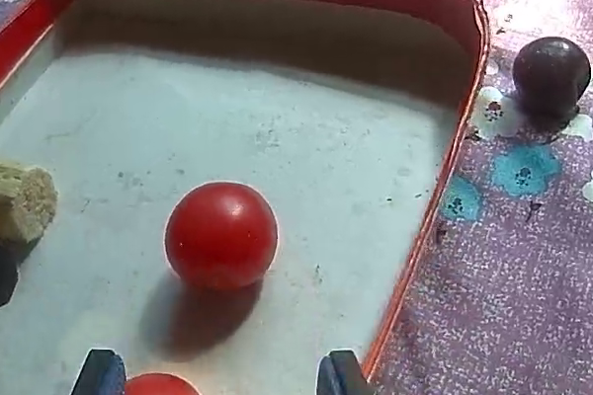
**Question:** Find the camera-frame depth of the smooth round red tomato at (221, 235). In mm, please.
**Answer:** 165

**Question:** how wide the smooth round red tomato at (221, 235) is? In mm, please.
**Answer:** 31

